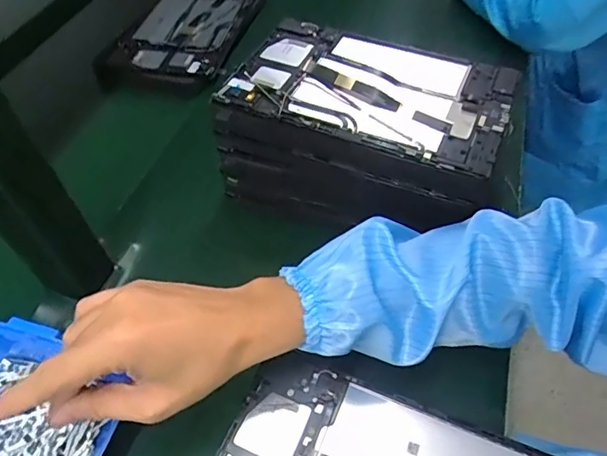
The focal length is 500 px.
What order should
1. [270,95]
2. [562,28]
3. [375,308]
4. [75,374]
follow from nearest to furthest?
1. [75,374]
2. [375,308]
3. [270,95]
4. [562,28]

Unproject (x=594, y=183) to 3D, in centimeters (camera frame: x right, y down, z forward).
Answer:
(54.8, -8.3, 92.3)

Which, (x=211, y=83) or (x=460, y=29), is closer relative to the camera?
(x=211, y=83)

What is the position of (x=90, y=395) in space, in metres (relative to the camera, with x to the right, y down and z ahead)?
(-0.129, 0.102, 0.313)

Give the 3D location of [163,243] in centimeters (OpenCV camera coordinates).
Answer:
(-14.1, 1.5, 51.0)

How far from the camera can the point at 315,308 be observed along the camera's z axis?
1.069 feet

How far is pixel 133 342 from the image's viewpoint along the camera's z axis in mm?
284

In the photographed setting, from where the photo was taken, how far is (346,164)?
0.42 m

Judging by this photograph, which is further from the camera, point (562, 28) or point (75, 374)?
point (562, 28)

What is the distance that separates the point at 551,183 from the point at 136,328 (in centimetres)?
89.3

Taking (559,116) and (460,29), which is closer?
(460,29)

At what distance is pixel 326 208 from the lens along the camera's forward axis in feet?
1.56

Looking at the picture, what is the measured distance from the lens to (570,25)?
608mm

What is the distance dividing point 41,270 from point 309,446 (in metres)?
0.25

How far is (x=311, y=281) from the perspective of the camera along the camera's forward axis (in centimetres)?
33.7

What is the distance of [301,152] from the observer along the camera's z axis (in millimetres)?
429

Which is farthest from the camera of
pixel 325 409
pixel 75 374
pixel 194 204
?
pixel 194 204

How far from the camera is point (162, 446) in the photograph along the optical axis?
1.275ft

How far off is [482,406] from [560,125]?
2.111 ft

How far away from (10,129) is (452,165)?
30.6 centimetres

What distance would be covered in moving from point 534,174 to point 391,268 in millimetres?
727

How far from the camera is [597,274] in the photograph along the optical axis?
0.30 m

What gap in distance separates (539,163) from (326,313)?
76.2 centimetres
